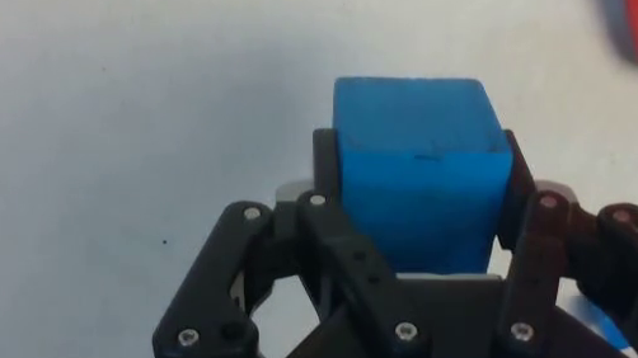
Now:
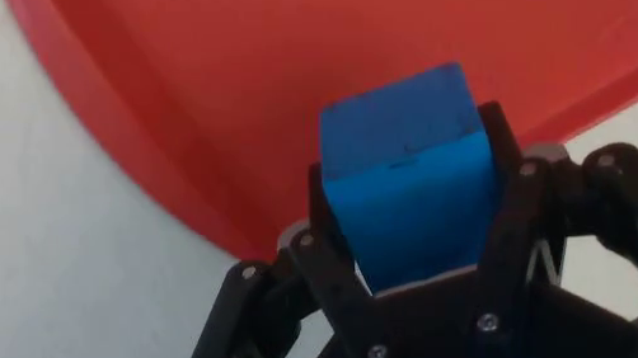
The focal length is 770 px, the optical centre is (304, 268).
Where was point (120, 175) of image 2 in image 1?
out of view
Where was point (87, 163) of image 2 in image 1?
out of view
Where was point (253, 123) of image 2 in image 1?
out of view
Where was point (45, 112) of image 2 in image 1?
out of view
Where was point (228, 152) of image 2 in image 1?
out of view
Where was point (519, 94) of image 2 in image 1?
out of view
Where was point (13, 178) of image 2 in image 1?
out of view
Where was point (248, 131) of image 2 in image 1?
out of view
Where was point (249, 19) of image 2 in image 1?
out of view
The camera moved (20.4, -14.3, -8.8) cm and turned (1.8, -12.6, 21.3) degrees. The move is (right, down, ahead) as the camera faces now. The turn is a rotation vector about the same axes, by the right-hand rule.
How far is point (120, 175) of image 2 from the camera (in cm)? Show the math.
Match in image 1: out of view, so can't triangulate
Depth ~ 39.1 cm
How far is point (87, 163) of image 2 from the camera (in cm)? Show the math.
Match in image 1: out of view, so can't triangulate
Depth ~ 38.6 cm
